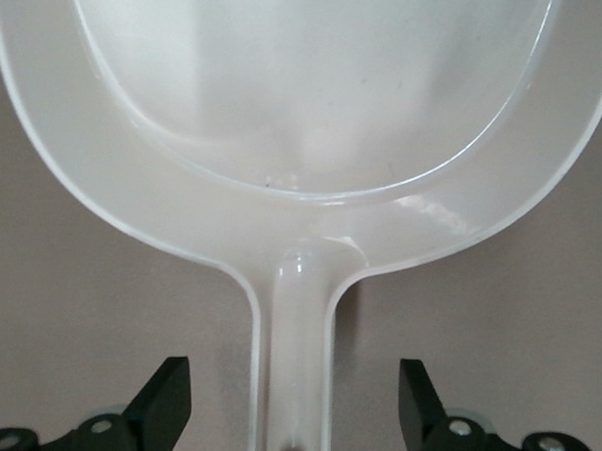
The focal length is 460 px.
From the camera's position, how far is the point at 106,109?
0.197m

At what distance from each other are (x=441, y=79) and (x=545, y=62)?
1.63 inches

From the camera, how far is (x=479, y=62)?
0.627 feet

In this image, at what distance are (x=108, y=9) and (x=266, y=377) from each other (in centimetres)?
16.7

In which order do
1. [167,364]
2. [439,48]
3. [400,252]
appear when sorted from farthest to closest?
[439,48]
[400,252]
[167,364]

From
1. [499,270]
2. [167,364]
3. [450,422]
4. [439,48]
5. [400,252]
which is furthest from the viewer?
[499,270]

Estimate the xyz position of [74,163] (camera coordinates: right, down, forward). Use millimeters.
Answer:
(-81, -22, 166)

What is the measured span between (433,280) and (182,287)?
12.8 centimetres

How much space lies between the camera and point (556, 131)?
6.44 inches

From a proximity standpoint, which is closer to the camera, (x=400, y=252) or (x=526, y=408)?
(x=400, y=252)

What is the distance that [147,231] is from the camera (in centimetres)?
16.1

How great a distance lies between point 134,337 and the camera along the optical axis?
0.249 m

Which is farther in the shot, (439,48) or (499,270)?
(499,270)

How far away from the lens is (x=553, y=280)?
0.221 m

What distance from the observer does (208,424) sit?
10.24 inches

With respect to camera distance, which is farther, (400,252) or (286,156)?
(286,156)

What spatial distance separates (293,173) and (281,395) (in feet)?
0.314

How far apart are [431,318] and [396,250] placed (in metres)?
0.076

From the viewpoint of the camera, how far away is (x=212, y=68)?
0.202 m

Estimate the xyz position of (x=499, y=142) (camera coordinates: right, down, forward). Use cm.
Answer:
(8.4, -3.5, 18.9)

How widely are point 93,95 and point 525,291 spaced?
0.724 feet

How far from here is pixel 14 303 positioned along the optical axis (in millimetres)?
250

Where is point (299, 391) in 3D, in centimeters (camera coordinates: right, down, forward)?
(0.0, 6.4, 17.4)
